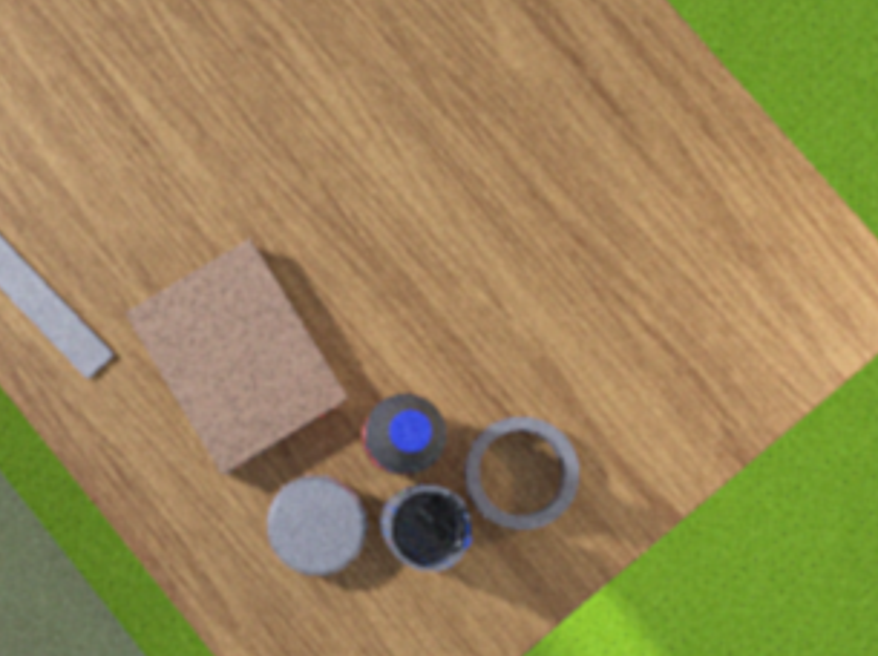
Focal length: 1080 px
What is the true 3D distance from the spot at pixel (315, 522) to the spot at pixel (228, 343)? Approximately 17.0 cm.
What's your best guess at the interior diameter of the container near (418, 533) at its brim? Approximately 6.1 cm.
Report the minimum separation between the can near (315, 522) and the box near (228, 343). Approximately 3.6 cm.
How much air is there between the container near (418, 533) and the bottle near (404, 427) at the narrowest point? Approximately 1.2 cm.
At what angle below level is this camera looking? Approximately 80°.
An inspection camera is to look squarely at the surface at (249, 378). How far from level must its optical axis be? Approximately 90°.
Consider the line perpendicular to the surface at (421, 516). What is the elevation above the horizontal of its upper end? Approximately 90°.
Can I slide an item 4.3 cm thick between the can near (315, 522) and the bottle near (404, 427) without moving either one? Nope.
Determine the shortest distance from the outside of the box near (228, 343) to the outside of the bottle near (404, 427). Approximately 2.4 cm.
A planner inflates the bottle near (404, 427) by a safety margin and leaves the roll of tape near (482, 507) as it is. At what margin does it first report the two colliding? Approximately 3.1 cm.
